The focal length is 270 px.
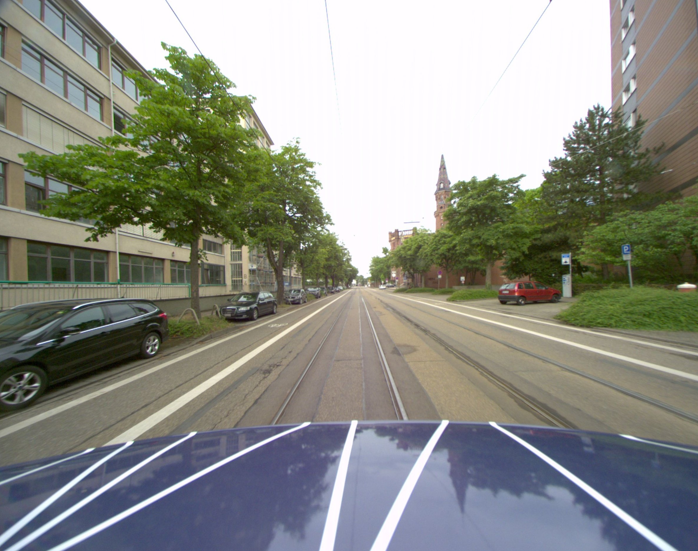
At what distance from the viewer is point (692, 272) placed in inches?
512

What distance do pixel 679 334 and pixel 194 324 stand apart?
14.5 m

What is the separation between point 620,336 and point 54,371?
12869 mm

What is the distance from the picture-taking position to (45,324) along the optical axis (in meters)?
5.45

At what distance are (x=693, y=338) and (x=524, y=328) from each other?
3776mm

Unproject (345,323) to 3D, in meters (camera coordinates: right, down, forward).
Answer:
(-0.12, 2.08, 11.58)

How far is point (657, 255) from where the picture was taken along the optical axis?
1290 centimetres

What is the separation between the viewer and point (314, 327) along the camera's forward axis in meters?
10.7

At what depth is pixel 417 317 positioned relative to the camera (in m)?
12.5

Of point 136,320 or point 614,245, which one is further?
point 614,245

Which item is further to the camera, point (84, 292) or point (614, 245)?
point (84, 292)

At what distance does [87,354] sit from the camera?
495 centimetres

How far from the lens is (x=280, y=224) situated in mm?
21526

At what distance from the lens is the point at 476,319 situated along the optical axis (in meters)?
11.4

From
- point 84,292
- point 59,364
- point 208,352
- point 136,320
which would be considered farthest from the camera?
point 84,292

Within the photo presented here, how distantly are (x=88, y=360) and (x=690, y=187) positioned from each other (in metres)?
27.9

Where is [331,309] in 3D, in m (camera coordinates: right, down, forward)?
(-1.10, 2.32, 17.86)

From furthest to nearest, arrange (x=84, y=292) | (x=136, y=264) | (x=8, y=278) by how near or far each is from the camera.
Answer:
1. (x=136, y=264)
2. (x=84, y=292)
3. (x=8, y=278)

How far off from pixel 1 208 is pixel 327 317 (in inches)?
720

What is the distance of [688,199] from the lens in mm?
13139

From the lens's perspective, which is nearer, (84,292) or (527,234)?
(84,292)

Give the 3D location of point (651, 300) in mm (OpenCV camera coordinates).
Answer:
(9575, 801, 8224)

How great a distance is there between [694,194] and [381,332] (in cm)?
2084
